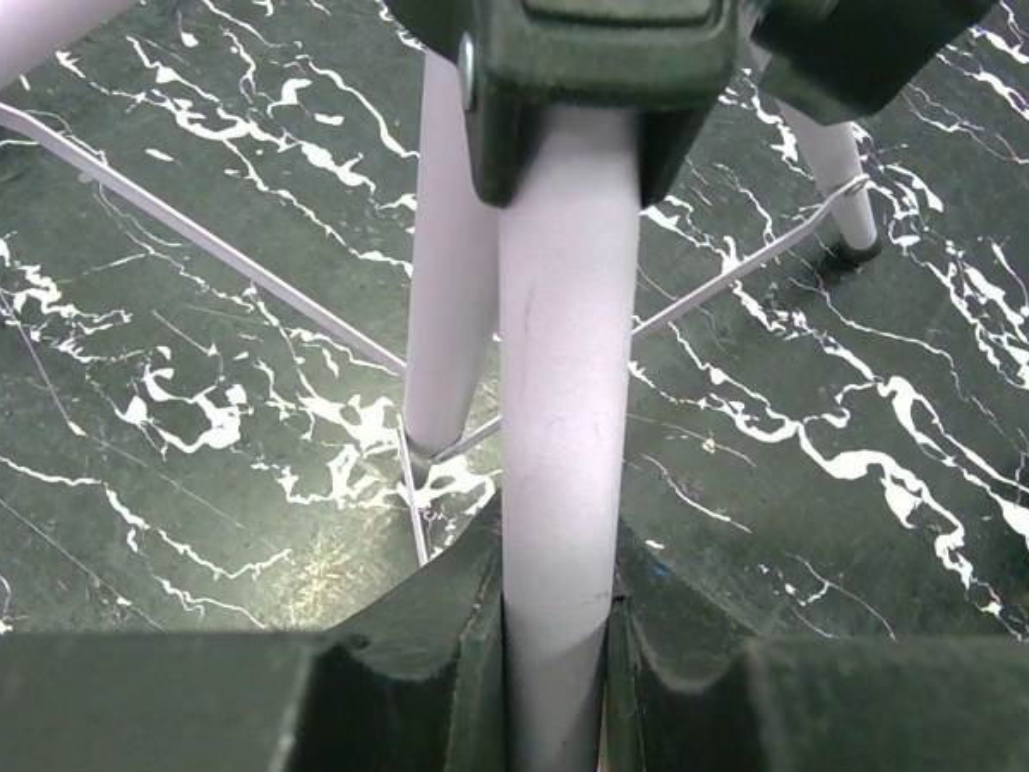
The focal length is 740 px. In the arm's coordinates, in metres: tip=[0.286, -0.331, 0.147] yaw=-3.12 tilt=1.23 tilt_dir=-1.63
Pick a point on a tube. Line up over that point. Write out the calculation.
Tube: at (568, 429)
Where the gripper would land: (474, 585)
Error right in the picture ~ -0.015 m (measured parallel to the ground, though from here the point appears right of the landing spot)
Error up in the picture ~ -0.011 m (measured parallel to the ground, though from here the point appears above the landing spot)
Picture right, in the arm's axes = (cos(yaw), sin(yaw)) = (cos(-3.12), sin(-3.12)) = (-1.000, -0.022)
Picture up, in the arm's axes = (-sin(yaw), cos(yaw)) = (0.022, -1.000)
Move = error right * picture right + error up * picture up = -0.015 * (-1.000, -0.022) + (-0.011) * (0.022, -1.000) = (0.015, 0.011) m
New position = tip + move = (0.286, -0.331) + (0.015, 0.011) = (0.301, -0.320) m
Distance to move = sqrt(0.015**2 + 0.011**2) = 0.019 m
Already lined up (within 0.02 m)? 0.019 < 0.02, so yes
